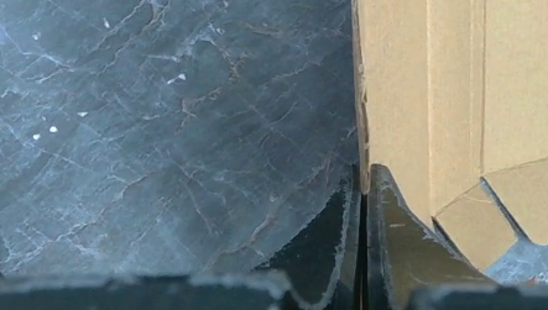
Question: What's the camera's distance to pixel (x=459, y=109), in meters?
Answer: The camera is 0.266 m from pixel (x=459, y=109).

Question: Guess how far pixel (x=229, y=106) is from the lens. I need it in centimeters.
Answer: 27.5 cm.

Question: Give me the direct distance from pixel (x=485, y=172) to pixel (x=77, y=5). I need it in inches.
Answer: Around 8.9 in.

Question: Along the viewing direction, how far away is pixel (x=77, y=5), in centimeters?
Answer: 27.2 cm.

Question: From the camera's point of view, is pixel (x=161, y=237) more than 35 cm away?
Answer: no

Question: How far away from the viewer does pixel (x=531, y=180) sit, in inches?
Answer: Maybe 11.5 in.

